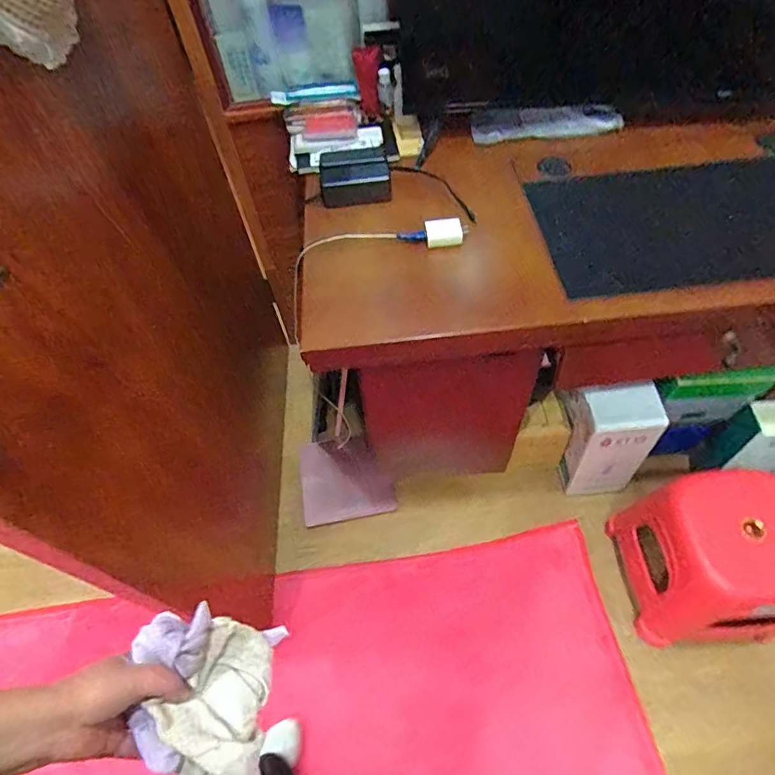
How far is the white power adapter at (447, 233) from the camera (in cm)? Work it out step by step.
Edge pixels: (425, 235), (466, 231)
Physical size: about 7.0 cm
Apparent size = sqrt((466 - 425)^2 + (235 - 231)^2) = 41 px
Focal length: about 500 px
Depth = focal length * physical size / apparent size = 500 * 7.0 / 41 = 85.4 cm
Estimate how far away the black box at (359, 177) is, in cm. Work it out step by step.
Edge pixels: (318, 177), (391, 177)
Physical size: about 14.0 cm
Apparent size = 391 - 318 = 73 px
Depth = focal length * physical size / apparent size = 500 * 14.0 / 73 = 95.9 cm
